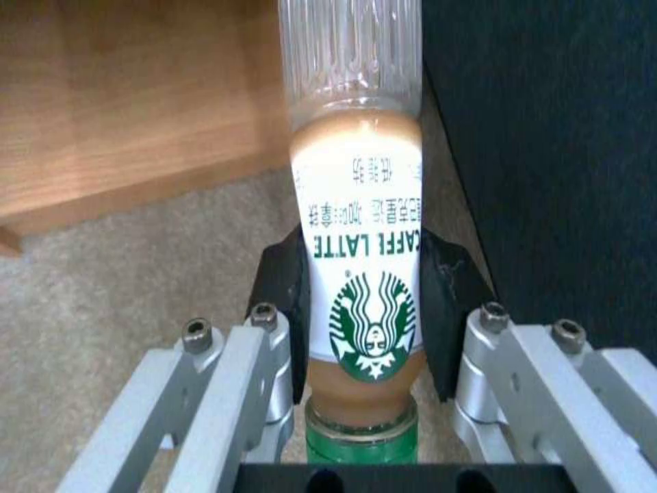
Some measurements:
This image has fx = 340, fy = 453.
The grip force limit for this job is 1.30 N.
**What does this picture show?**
It shows a robotic gripper holding an inverted bottle of milky coffee above the floor, near some wooden furniture.

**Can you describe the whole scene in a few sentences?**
A two-fingered gripper with silver links and black pads holds an upside-down bottle of Starbucks Caffe Latte. Below it is a speckled beige-grey floor, with a wooden surface at the upper left and a dark panel on the right.

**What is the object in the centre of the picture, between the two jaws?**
A Starbucks Caffe Latte bottle

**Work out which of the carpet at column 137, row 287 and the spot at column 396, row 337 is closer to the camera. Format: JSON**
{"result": "spot at column 396, row 337"}

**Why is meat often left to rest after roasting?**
Resting lets the juices settle back through the meat, so less runs out when it is carved.

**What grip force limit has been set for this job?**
1.30 N

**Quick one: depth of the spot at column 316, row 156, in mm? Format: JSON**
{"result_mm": 105}

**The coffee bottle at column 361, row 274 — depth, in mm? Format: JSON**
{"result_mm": 105}

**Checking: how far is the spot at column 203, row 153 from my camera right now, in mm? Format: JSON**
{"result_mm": 370}

